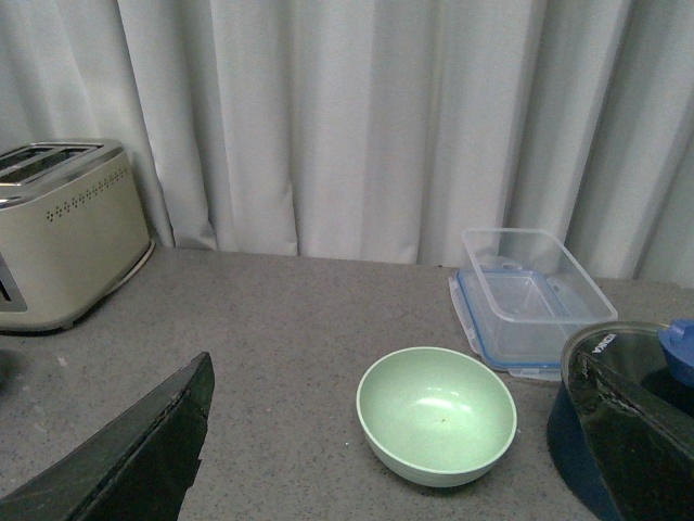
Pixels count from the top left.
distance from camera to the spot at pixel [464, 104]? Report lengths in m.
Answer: 0.567
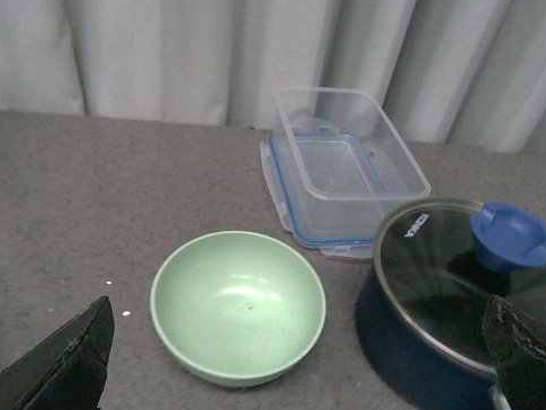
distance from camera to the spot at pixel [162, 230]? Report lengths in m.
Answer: 0.465
